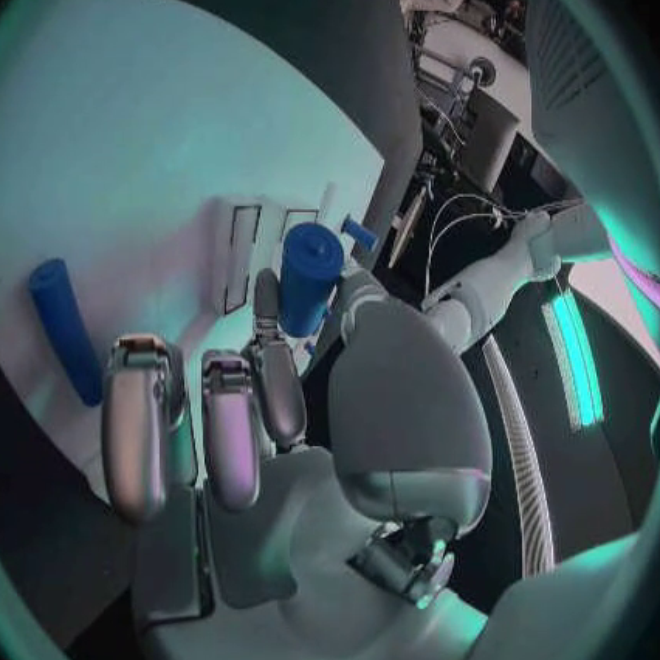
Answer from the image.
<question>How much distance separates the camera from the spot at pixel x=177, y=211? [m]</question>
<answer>0.069 m</answer>
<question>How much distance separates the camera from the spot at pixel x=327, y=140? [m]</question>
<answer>0.137 m</answer>
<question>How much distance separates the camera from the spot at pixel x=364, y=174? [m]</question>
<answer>0.232 m</answer>
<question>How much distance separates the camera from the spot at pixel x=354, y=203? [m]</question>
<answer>0.245 m</answer>
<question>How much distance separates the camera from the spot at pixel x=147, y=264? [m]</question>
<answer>0.067 m</answer>
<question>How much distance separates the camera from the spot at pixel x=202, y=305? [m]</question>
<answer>0.109 m</answer>
